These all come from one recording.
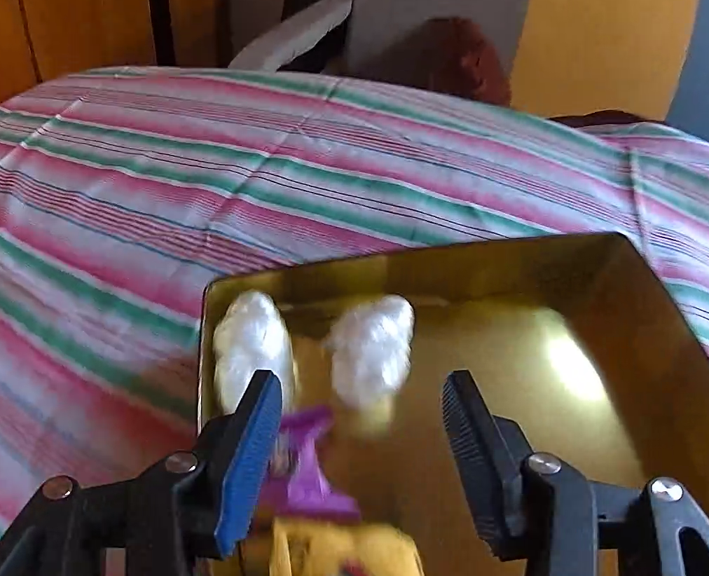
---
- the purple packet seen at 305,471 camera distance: 6.8 inches
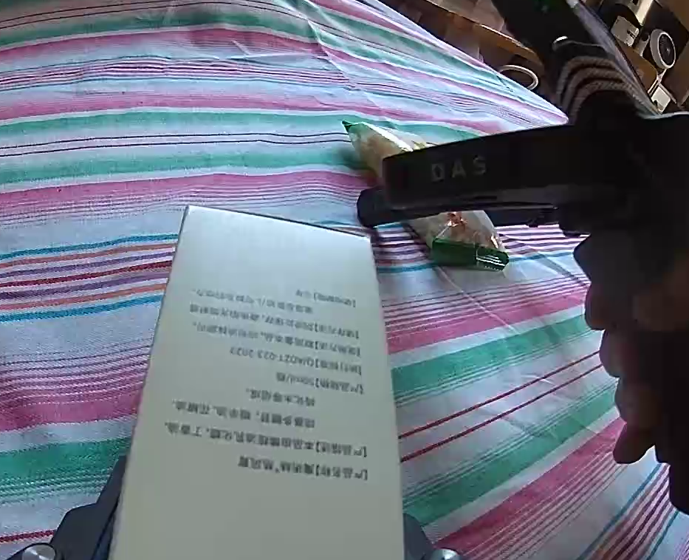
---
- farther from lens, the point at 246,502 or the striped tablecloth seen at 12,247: The striped tablecloth seen at 12,247
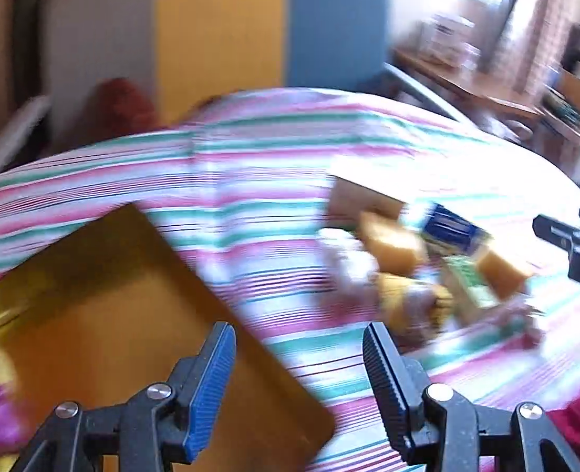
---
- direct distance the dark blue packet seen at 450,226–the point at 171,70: 31.7 inches
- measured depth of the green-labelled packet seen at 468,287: 11.1 inches
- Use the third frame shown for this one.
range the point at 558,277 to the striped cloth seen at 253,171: 17.5 inches
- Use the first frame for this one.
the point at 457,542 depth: 7.0 inches
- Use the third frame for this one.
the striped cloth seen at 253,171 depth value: 16.3 inches
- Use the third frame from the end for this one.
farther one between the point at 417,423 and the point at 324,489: The point at 417,423
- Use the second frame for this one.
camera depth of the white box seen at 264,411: 3.4 inches
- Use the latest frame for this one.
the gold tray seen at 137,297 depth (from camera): 10.7 inches
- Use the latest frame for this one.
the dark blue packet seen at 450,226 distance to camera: 13.2 inches
